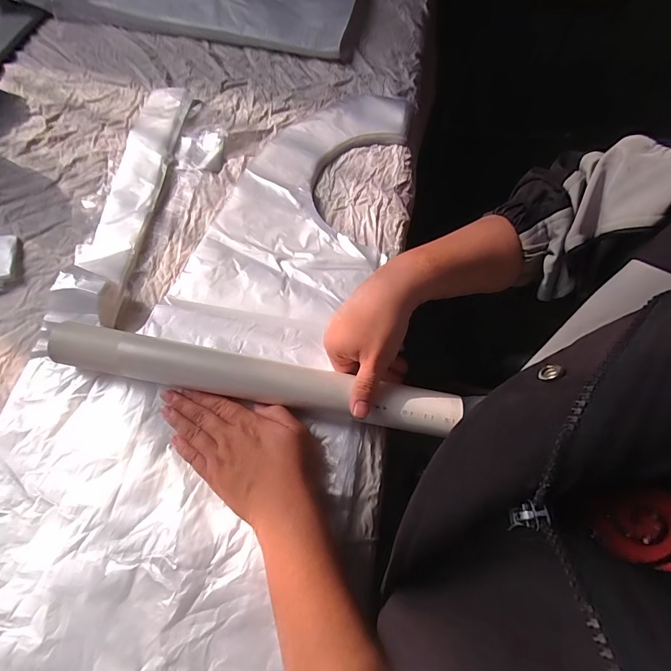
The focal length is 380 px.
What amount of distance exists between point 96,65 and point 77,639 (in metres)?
0.69

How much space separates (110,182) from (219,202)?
0.13 m

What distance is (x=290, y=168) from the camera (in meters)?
0.47

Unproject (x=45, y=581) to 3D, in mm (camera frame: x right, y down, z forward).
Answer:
(-219, 186, 284)

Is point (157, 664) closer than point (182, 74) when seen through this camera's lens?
Yes

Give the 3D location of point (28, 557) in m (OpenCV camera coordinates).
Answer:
(-0.239, 0.173, 0.292)

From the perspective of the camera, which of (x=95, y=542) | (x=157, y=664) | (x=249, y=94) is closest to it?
(x=157, y=664)

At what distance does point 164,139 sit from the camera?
473mm

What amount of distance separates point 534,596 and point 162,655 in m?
0.26

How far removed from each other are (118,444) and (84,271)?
6.97 inches

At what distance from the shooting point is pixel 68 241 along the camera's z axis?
0.42m

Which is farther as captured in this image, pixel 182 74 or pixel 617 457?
pixel 182 74

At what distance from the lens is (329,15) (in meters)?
0.58

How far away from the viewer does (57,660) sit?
26.6 cm

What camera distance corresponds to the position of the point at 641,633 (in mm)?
107

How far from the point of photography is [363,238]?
441mm

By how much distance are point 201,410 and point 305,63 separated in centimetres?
53.8

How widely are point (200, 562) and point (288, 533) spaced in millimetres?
91

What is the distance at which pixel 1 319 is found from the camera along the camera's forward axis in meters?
0.38

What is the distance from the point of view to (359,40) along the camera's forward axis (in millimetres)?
587

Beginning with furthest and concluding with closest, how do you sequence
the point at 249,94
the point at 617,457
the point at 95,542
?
the point at 249,94 → the point at 95,542 → the point at 617,457

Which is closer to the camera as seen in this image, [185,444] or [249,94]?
[185,444]

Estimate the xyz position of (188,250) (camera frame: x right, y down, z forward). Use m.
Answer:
(-0.166, -0.097, 0.425)
